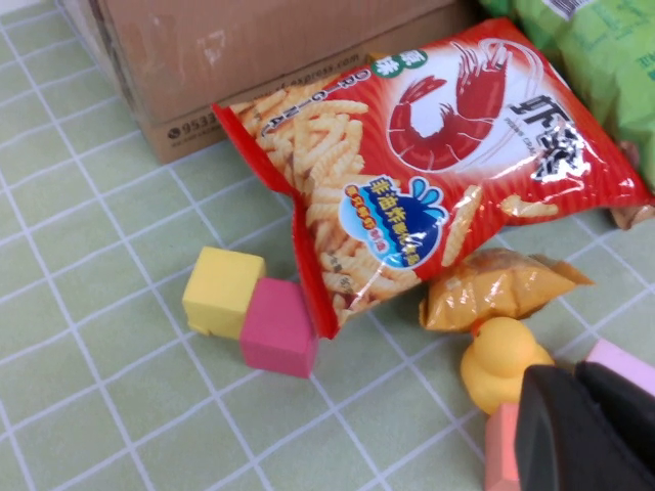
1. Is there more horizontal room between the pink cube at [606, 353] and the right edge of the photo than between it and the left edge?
No
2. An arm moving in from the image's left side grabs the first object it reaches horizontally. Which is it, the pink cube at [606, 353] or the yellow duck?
The yellow duck
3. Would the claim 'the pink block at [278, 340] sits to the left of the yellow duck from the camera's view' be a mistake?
No
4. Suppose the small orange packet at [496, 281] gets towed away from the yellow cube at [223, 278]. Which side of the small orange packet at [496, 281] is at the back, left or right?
Left
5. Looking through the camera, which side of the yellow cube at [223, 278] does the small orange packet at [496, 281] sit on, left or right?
Right
